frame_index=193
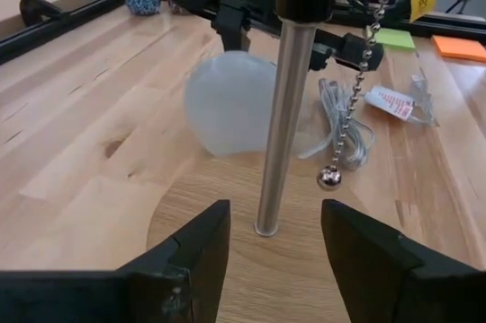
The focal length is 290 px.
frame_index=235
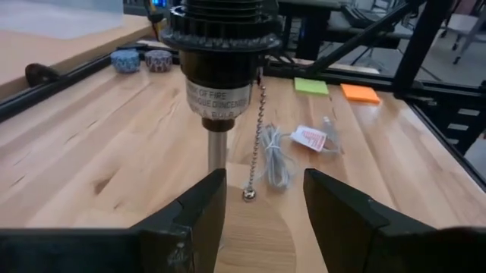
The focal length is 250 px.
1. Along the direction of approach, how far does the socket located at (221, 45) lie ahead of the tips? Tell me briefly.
About 1.6 cm.
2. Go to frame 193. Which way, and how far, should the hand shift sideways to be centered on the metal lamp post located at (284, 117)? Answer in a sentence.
That's 0.5 cm to the right.
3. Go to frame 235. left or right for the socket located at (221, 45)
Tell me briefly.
Left!
